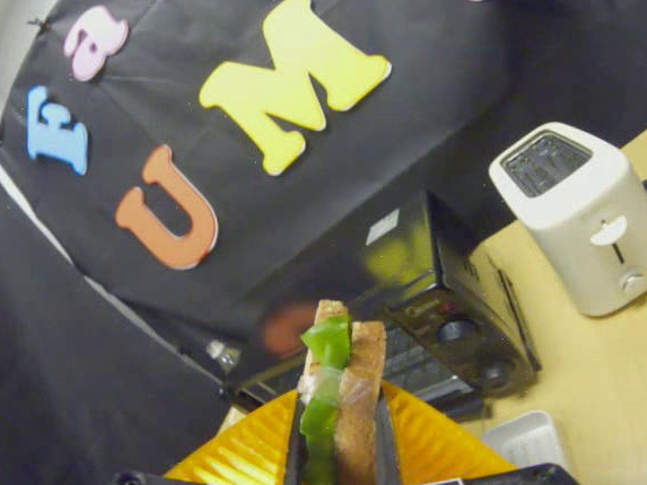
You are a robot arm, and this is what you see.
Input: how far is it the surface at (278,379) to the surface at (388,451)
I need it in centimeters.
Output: 31.9 centimeters
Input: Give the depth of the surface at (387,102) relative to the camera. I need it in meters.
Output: 0.620 meters
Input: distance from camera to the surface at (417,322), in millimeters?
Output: 292 millimeters
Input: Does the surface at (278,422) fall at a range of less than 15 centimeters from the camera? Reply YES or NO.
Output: YES
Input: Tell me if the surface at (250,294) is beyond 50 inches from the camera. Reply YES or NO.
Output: NO
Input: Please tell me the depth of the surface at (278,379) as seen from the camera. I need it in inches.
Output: 14.9 inches
